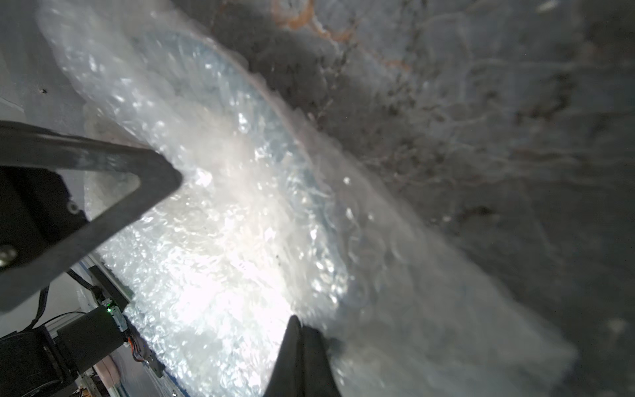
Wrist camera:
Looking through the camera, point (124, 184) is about 3.9 in away.
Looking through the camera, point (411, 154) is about 2.7 in away.
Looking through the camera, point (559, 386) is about 2.5 in away.
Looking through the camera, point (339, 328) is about 3.1 in away.
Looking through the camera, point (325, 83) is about 3.0 in away.
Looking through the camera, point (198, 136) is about 3.5 in away.
